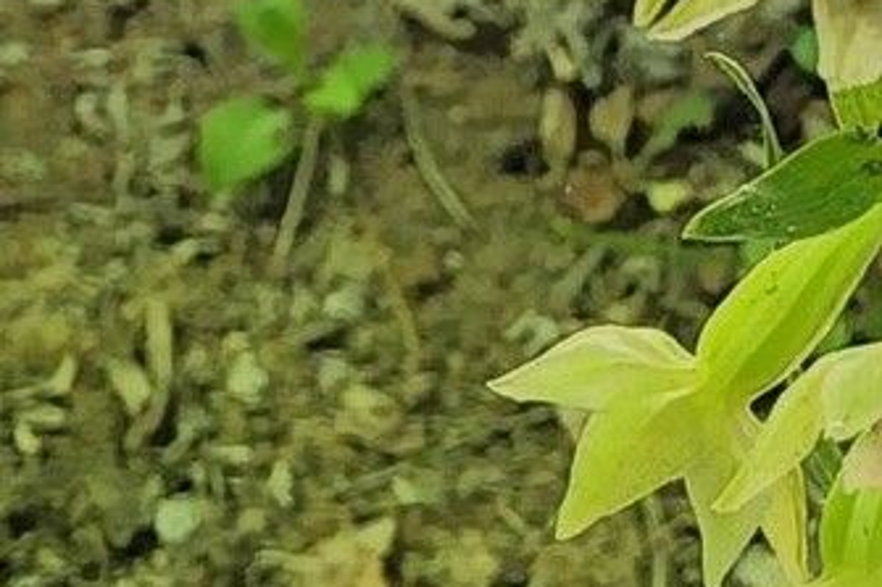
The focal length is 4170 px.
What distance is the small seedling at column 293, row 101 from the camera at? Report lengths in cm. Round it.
Around 58 centimetres.
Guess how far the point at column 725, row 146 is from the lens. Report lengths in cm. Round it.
57 centimetres.
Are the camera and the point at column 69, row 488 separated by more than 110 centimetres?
No.
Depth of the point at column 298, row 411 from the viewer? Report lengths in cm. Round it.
It's about 56 centimetres away.
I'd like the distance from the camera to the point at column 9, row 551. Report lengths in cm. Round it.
Its depth is about 55 centimetres.
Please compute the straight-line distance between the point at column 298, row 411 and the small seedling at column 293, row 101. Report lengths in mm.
50 millimetres or so.
